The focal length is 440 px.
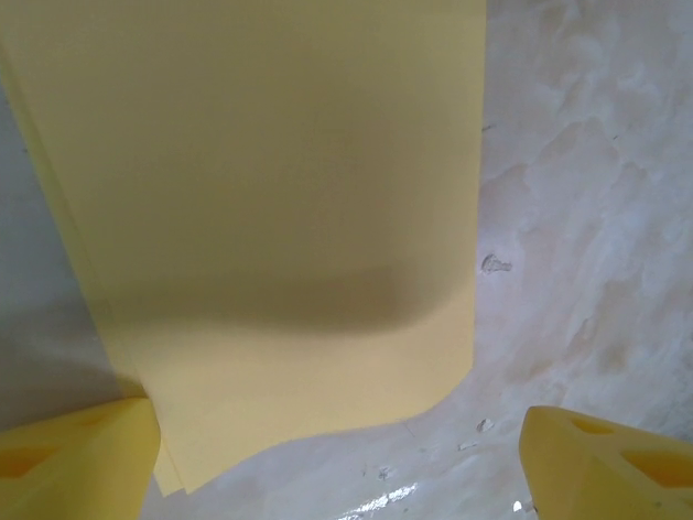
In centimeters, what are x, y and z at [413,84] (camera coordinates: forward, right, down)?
(9.8, 1.5, -3.9)

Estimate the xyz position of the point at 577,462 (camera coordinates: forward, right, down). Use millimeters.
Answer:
(74, 39, 34)

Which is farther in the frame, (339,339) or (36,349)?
(339,339)

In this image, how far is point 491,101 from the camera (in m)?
0.112

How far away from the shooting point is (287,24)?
79 mm

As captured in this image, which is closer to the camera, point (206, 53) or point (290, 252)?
point (206, 53)

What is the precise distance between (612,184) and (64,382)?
0.566ft

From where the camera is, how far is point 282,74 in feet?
0.270

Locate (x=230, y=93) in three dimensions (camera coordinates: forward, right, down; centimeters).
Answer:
(7.9, -2.1, -3.0)

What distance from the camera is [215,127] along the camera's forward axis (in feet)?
0.260

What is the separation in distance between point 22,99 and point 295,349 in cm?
7.3

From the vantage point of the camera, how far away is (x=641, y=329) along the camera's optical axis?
0.213 meters

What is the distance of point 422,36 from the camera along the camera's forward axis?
0.311 ft

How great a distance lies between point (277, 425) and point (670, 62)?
169mm

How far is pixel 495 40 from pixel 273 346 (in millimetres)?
91

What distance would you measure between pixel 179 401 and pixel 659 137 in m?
0.180

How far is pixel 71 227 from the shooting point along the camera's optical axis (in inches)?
2.88

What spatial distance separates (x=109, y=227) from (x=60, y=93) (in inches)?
0.89

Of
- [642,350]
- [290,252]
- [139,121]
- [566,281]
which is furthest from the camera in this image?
[642,350]

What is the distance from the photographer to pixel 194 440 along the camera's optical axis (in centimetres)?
10.1

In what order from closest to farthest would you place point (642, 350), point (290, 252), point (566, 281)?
point (290, 252) → point (566, 281) → point (642, 350)

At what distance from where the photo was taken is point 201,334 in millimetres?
93
